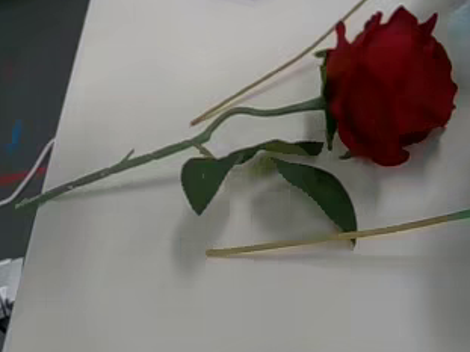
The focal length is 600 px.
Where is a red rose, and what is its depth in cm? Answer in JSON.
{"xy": [378, 94], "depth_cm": 30.1}
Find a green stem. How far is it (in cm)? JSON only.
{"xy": [212, 127], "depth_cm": 41.0}
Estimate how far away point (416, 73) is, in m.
0.295
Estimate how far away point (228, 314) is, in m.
0.321
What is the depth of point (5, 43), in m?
2.357
